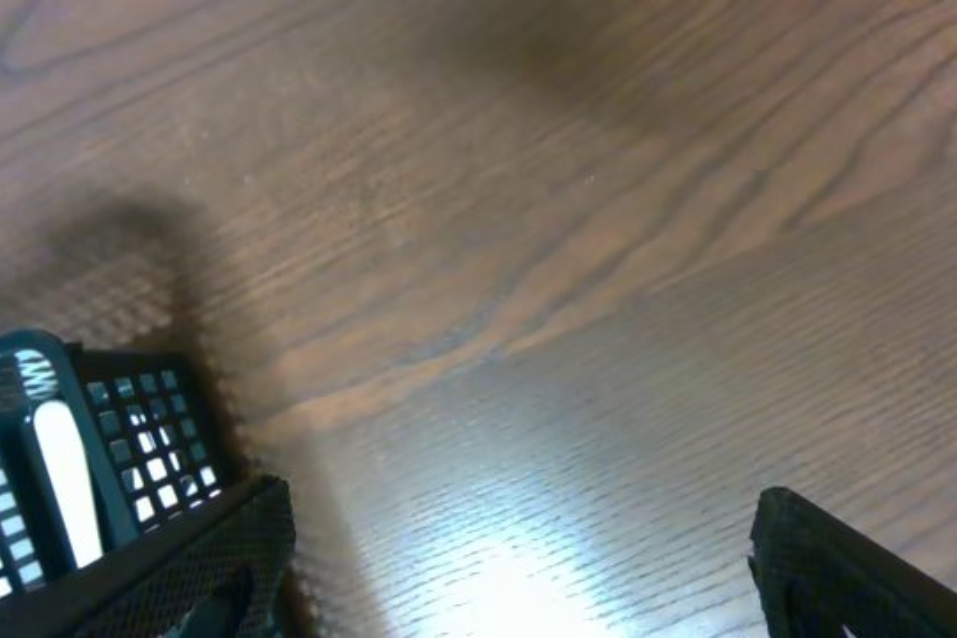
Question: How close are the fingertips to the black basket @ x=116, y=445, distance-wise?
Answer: Roughly 8.1 in.

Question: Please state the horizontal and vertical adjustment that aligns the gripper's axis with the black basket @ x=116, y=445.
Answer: Left by 6.3 in, down by 2.7 in.

